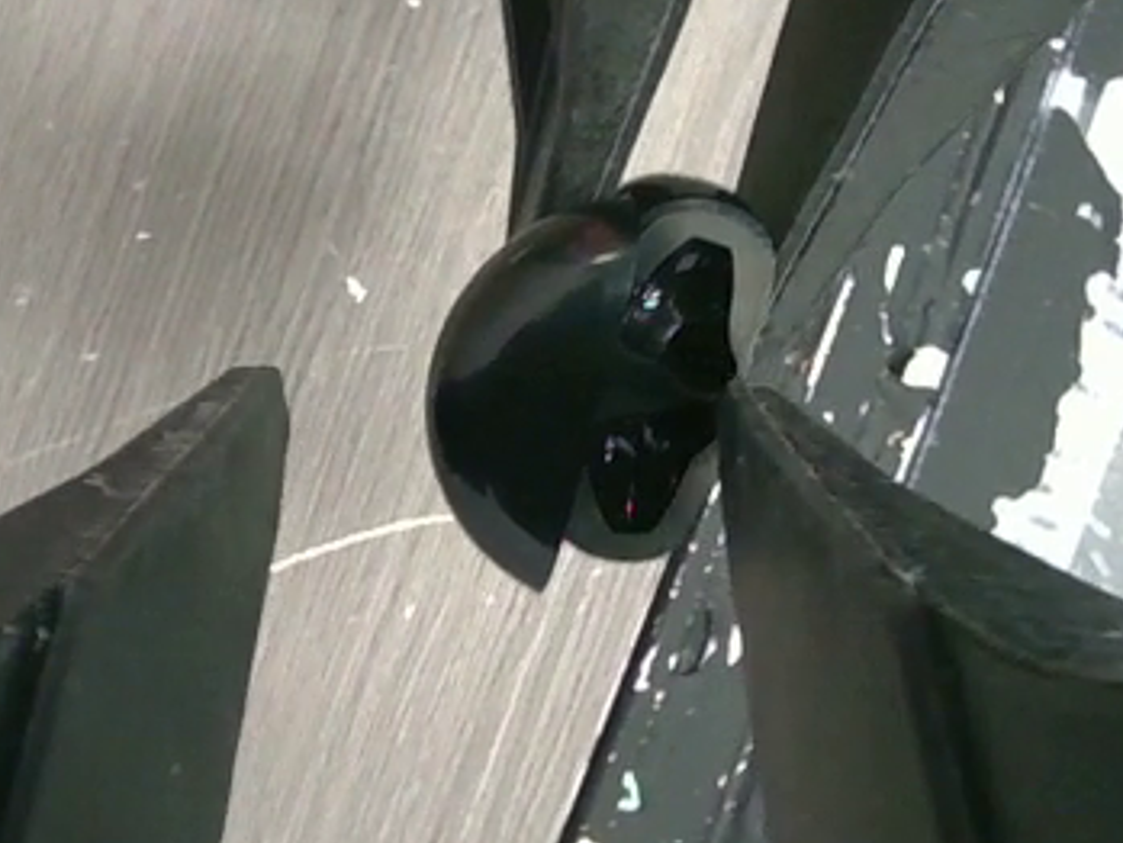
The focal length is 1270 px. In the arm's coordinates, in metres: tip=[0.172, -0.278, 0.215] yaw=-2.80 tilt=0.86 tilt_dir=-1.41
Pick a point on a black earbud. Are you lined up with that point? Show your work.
Black earbud: pixel (590, 352)
Going straight down, the gripper lands at: (497, 396)
Error right in the image ≈ 0.007 m
Error up in the image ≈ 0.006 m
Image right, in the arm's axes = (cos(yaw), sin(yaw)) = (cos(-2.80), sin(-2.80)) = (-0.942, -0.335)
Image up, in the arm's axes = (-sin(yaw), cos(yaw)) = (0.335, -0.942)
Move = error right × image right + error up × image up = 0.007 × (-0.942, -0.335) + 0.006 × (0.335, -0.942) = (-0.005, -0.008) m
New position = tip + move = (0.172, -0.278) + (-0.005, -0.008) = (0.167, -0.286) m
Distance to move = √((-0.005)² + (-0.008)²) = 0.009 m
Lined up (within 0.02 m)? 0.009 < 0.02, so yes
